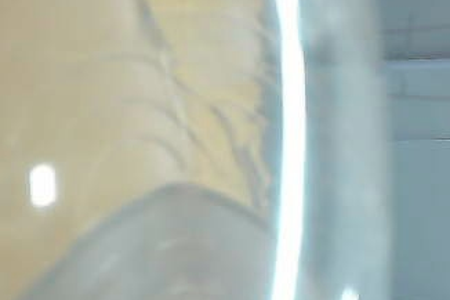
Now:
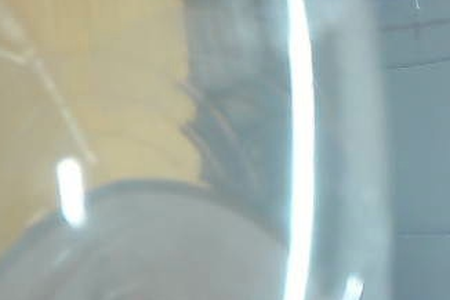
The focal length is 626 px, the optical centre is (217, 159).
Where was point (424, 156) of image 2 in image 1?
out of view
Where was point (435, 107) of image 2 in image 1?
out of view
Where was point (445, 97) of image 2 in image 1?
out of view
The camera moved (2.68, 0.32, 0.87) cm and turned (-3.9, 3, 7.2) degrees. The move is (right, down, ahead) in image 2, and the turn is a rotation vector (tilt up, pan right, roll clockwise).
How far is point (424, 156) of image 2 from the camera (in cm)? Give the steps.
Match in image 1: out of view, so can't triangulate
Depth by eye ≈ 157.2 cm
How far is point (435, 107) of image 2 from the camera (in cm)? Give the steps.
Match in image 1: out of view, so can't triangulate
Depth by eye ≈ 155.3 cm
